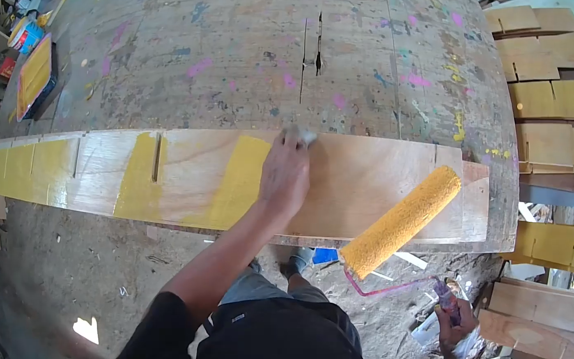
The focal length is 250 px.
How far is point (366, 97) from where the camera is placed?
575 mm

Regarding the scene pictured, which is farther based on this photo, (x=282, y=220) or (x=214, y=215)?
(x=214, y=215)

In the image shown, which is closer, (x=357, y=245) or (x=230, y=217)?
(x=357, y=245)

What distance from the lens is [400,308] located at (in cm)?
126.7

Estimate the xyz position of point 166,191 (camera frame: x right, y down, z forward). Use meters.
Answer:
(-0.248, 0.022, 0.477)

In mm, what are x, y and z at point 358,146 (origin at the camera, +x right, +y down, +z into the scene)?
(139, -65, 477)

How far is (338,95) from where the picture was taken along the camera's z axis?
1.899 ft

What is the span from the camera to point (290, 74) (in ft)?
1.941

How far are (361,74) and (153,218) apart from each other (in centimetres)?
59.2

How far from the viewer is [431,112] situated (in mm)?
563

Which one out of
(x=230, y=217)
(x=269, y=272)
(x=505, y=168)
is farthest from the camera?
(x=269, y=272)

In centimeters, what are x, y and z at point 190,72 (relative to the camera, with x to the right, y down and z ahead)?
(-25.7, -29.0, 60.0)

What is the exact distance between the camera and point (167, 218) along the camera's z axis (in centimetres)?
47.3

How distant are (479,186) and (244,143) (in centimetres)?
57.7

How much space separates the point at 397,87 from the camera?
57.6 cm

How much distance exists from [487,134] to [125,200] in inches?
37.74

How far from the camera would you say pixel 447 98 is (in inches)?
22.27

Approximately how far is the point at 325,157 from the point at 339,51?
0.323 m

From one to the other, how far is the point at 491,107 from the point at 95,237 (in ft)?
7.267

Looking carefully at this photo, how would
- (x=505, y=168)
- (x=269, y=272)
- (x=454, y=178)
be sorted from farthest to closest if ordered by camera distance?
1. (x=269, y=272)
2. (x=505, y=168)
3. (x=454, y=178)

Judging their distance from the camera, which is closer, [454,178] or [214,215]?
[454,178]

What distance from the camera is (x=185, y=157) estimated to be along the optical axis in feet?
1.593

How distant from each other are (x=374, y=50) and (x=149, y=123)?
0.630 m
